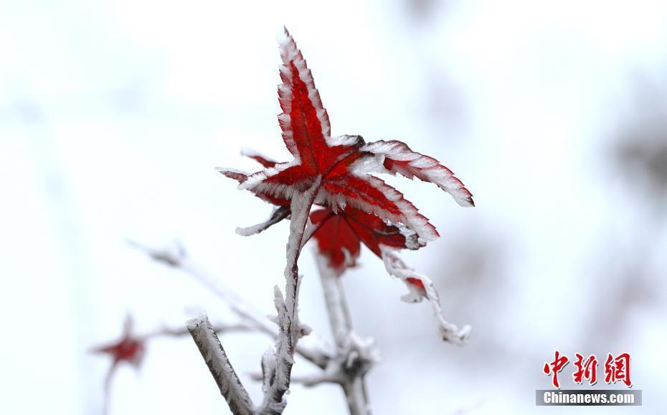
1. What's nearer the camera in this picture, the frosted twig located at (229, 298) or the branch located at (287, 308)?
Going with the branch.
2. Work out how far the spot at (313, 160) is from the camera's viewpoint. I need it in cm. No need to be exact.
I'd say 16 cm.
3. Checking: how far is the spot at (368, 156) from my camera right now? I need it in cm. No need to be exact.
16 cm from the camera.
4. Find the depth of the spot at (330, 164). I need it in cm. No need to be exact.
16 cm or so.
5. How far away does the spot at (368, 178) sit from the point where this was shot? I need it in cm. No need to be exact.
16 cm or so.
